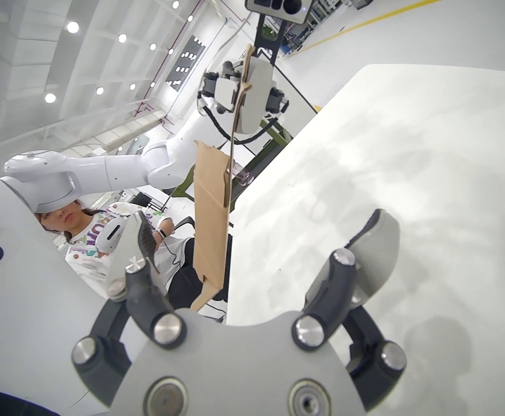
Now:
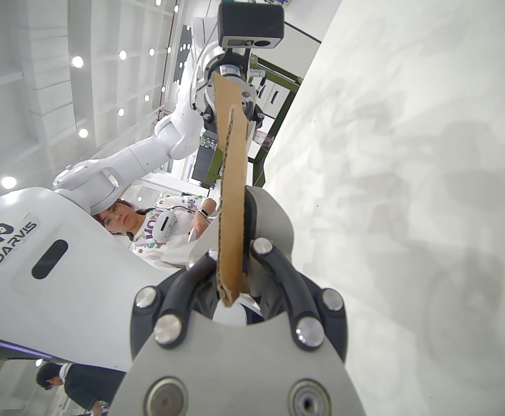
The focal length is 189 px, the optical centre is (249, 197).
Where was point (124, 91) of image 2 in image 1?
[110, 72]
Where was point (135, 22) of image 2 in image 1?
[146, 13]
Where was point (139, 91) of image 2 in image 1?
[127, 78]
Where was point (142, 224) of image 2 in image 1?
[86, 226]
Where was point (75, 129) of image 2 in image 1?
[43, 91]
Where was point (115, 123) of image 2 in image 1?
[88, 99]
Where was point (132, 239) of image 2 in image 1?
[69, 241]
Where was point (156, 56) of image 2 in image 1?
[156, 52]
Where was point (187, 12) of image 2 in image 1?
[199, 25]
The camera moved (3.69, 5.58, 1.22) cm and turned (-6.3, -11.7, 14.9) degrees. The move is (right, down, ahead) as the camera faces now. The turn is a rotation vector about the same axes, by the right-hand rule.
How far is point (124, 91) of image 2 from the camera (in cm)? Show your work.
Match in image 1: (110, 72)
Lens distortion: too large to triangulate
Estimated depth ≈ 473.2 cm
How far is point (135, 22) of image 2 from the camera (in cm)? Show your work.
Match in image 1: (146, 13)
Lens distortion: too large to triangulate
Estimated depth ≈ 405.1 cm
